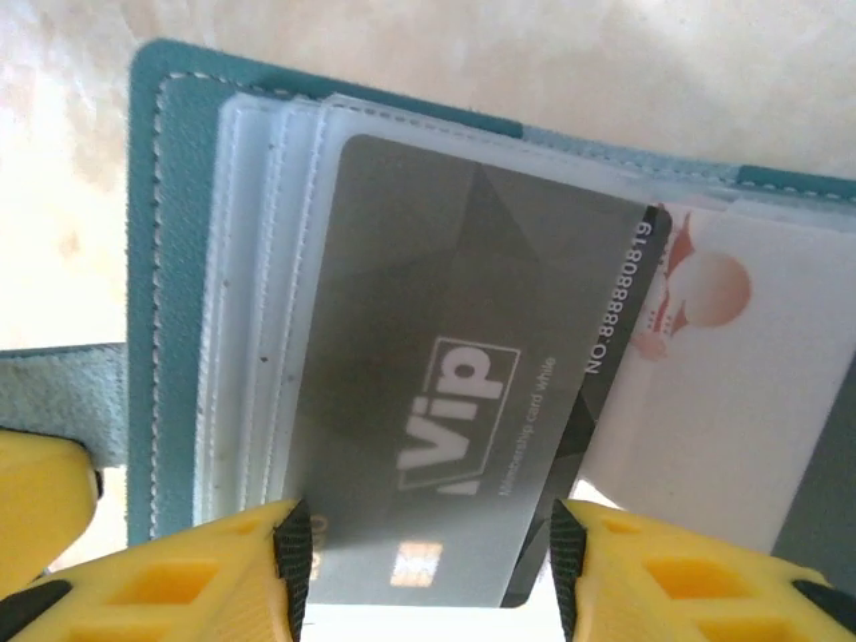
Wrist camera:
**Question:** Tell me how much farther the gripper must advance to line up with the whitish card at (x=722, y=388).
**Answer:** 0.5 centimeters.

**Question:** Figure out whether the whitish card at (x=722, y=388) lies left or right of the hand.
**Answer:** Right.

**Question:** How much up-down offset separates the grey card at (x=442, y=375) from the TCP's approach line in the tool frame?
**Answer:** Up 2.9 centimeters.

